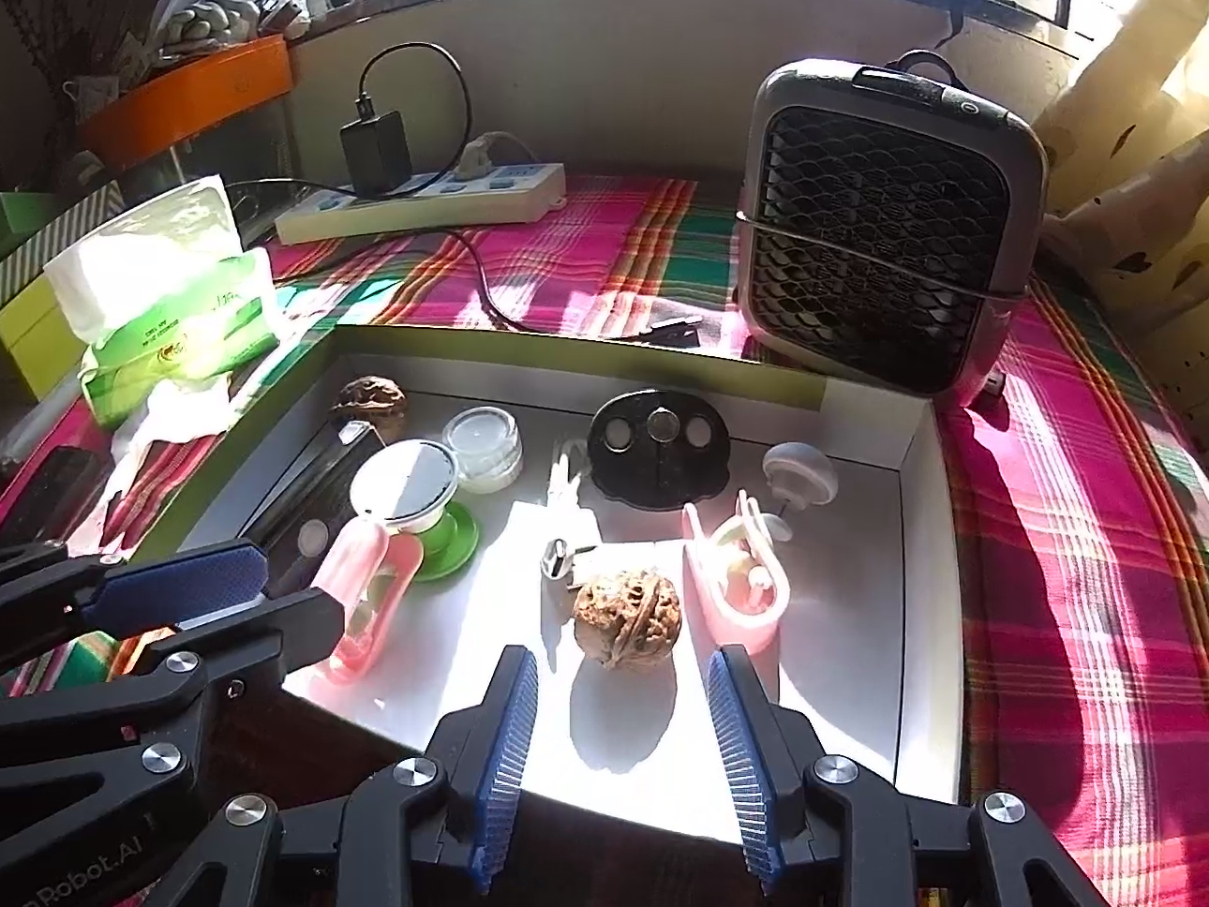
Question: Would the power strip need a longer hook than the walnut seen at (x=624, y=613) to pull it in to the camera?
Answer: Yes.

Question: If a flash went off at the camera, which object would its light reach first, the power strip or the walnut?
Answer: The walnut.

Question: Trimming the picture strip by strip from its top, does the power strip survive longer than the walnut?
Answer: No.

